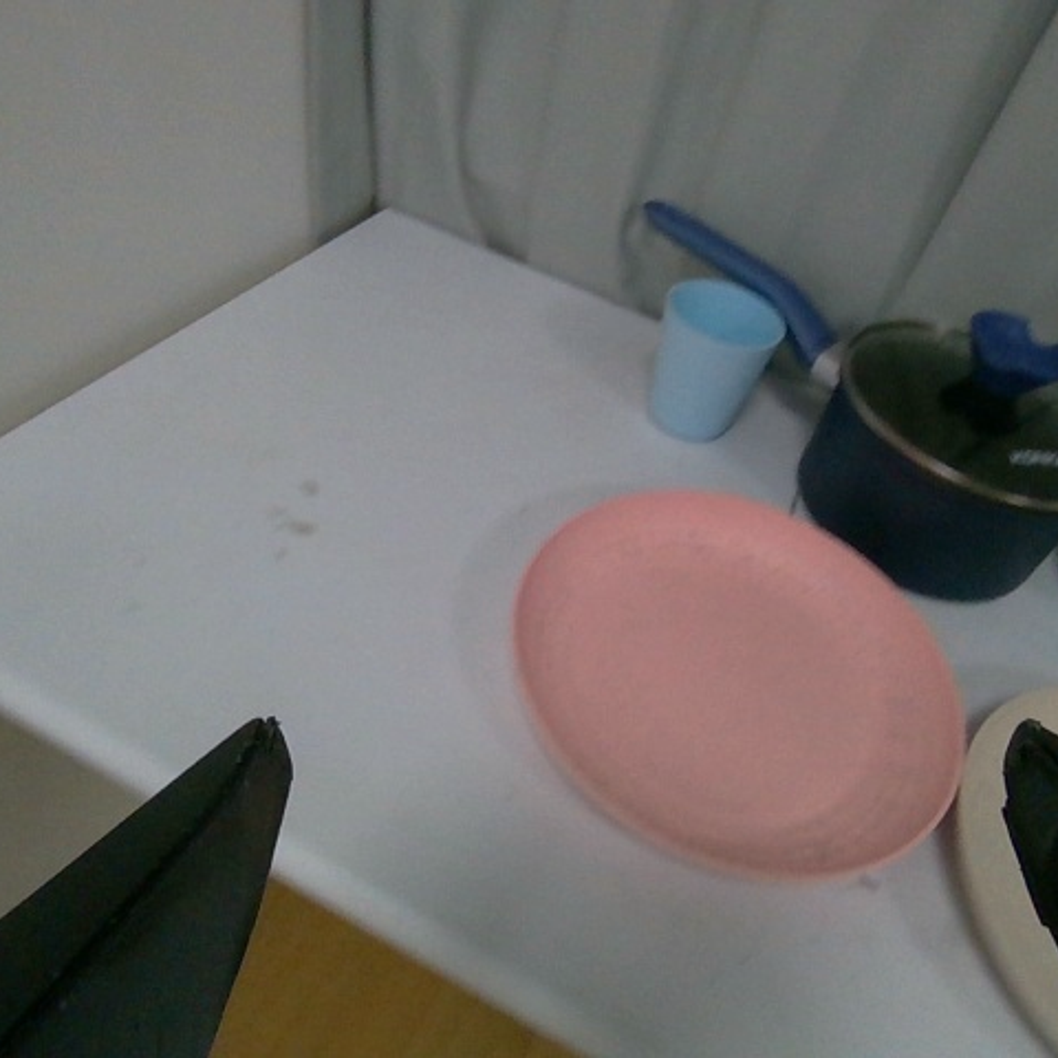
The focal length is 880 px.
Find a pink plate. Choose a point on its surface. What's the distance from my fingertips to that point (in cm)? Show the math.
Where the fingertips would meet: pixel (626, 727), depth ≈ 10.2 cm
Pink plate: pixel (737, 684), depth ≈ 45.3 cm
Ahead = object depth - fingertip depth = 45.3 - 10.2 = 35.1 cm
Right of the fingertips ≈ 8.8 cm
Down from the fingertips ≈ 5.2 cm
Straight-line distance = √(ahead² + right² + down²) = √(35.1² + 8.8² + 5.2²) = 36.6 cm
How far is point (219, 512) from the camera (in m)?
0.495
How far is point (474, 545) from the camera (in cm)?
50.5
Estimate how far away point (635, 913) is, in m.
0.358
